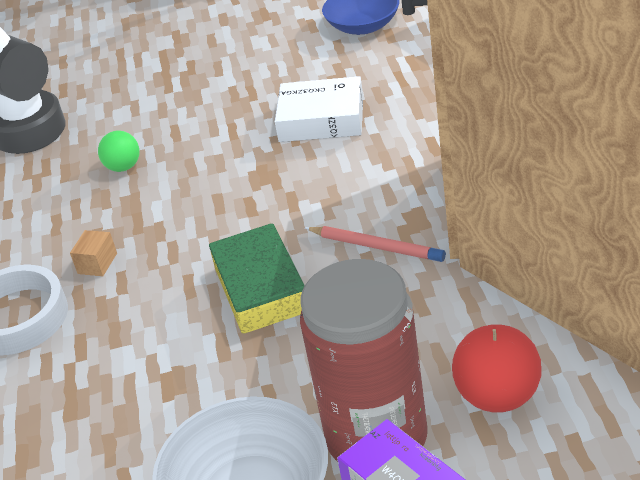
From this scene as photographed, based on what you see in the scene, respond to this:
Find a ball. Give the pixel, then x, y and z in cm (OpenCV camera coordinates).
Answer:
[118,151], at (-20.6, -9.0, 114.6)

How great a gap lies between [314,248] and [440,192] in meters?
0.137

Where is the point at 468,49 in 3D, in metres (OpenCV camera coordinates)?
(0.109, -0.140, 0.825)

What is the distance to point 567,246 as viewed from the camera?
858 millimetres

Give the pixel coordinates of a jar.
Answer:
(362, 352)

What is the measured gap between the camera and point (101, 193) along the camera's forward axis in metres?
1.152

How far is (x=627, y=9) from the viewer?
2.257ft

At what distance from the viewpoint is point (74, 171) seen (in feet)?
3.900

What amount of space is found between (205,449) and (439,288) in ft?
0.835

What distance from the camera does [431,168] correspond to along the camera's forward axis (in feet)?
3.626

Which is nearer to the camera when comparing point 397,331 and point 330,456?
point 397,331

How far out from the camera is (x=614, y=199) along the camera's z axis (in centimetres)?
78.8

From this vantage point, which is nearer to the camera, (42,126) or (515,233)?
(515,233)

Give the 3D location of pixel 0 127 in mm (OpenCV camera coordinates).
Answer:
(-345, -121, 1211)

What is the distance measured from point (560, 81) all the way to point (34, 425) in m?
0.499

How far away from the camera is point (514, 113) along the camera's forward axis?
823 millimetres

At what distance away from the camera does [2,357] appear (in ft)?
3.234

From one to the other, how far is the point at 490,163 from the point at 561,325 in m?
0.151

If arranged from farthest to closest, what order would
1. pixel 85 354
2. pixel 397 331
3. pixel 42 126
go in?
pixel 42 126
pixel 85 354
pixel 397 331
